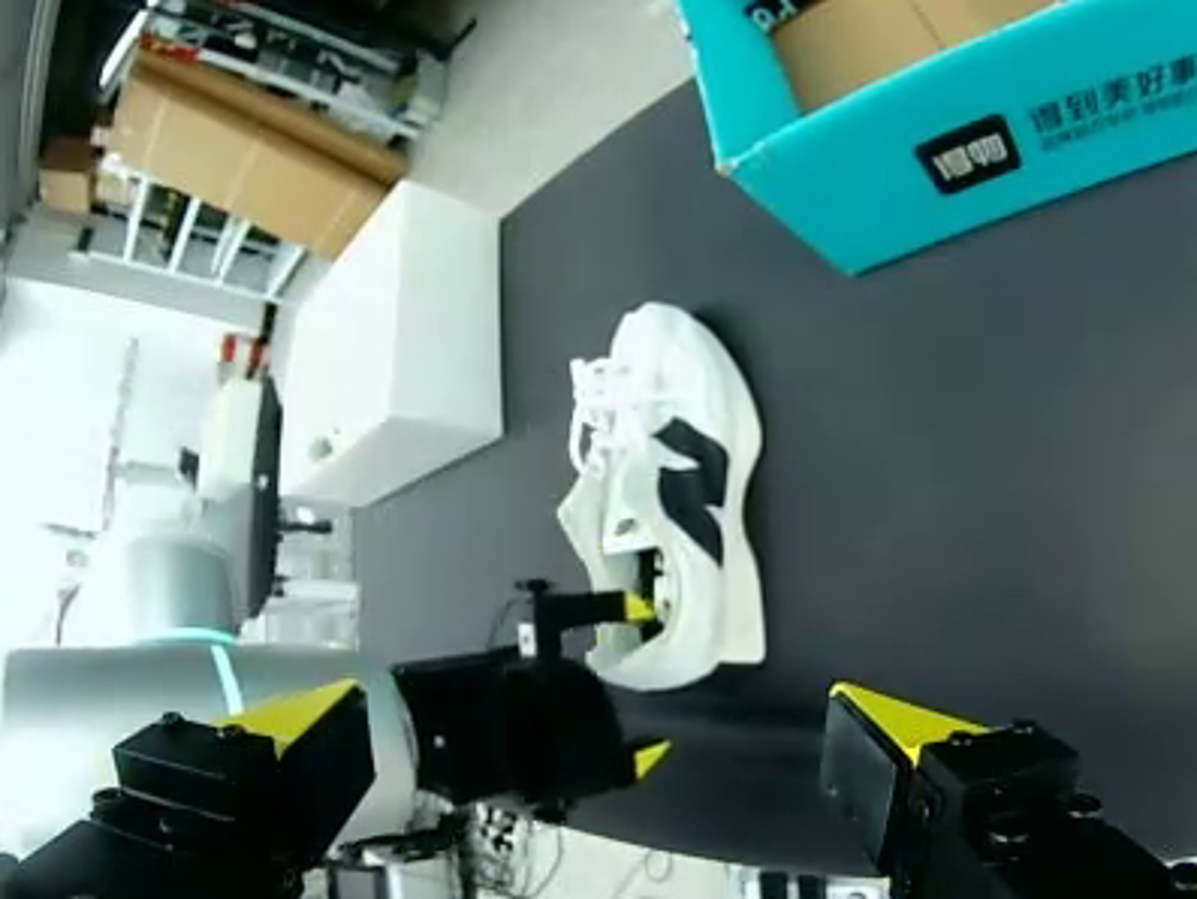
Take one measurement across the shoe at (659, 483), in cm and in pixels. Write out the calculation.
Actual size ≈ 27.8 cm
Edges: (657, 306), (663, 689)
Apparent size = √((663 - 657)² + (689 - 306)²) = 383 px
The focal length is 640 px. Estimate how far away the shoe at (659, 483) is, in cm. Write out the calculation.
Distance from the camera = focal length × actual size / apparent size = 640 × 27.8 / 383 = 46.5 cm
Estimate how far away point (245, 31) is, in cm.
230.4
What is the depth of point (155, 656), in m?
0.203
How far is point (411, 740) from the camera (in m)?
0.254
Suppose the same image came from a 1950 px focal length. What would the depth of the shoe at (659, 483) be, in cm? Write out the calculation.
Distance from the camera = focal length × actual size / apparent size = 1950 × 27.8 / 383 = 141.5 cm
